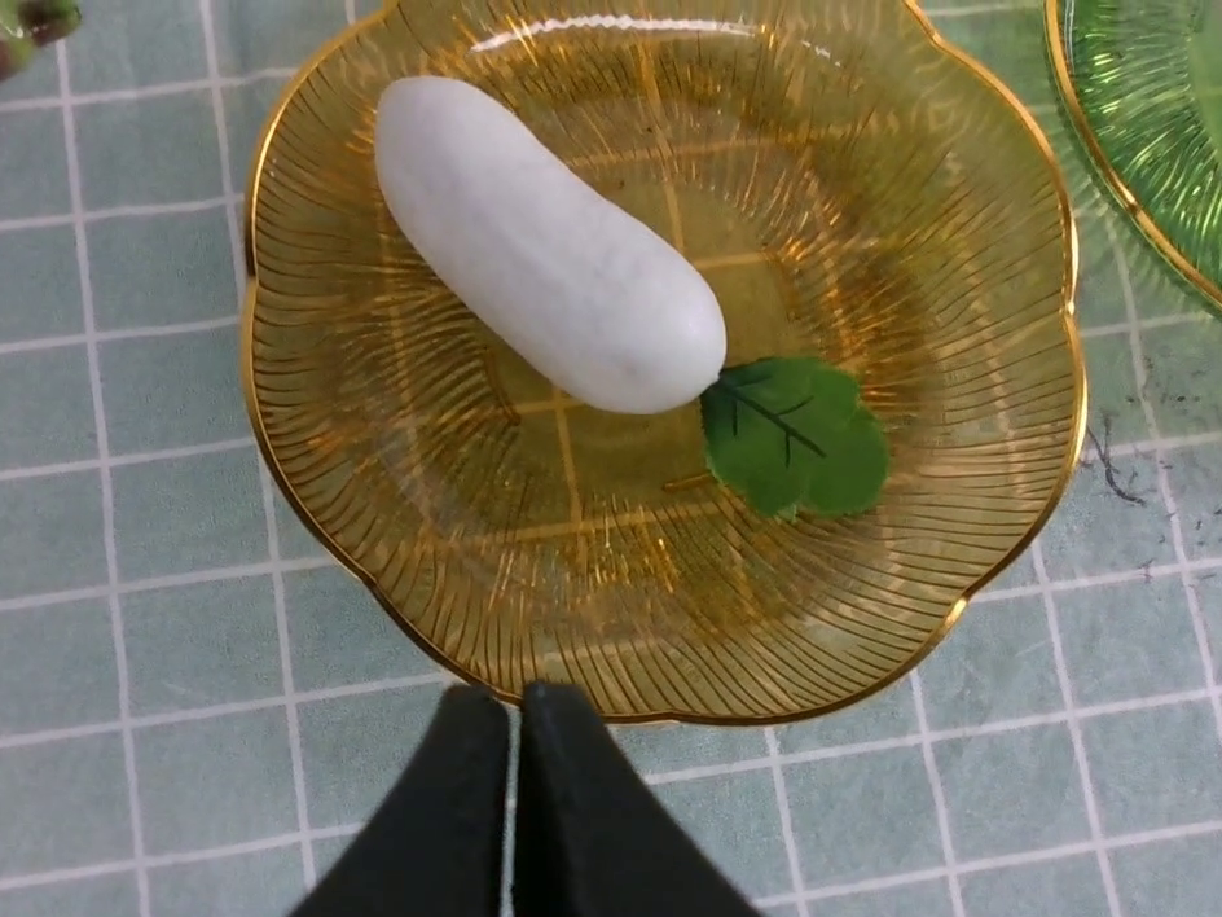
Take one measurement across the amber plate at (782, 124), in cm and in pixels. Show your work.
True size ≈ 24.4 cm
Opposite edges: (245, 361), (1081, 361)
Size in the image = 1081 − 245 = 836 px
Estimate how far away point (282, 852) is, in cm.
34.3
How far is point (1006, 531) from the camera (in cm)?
34.0
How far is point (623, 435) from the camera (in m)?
0.371
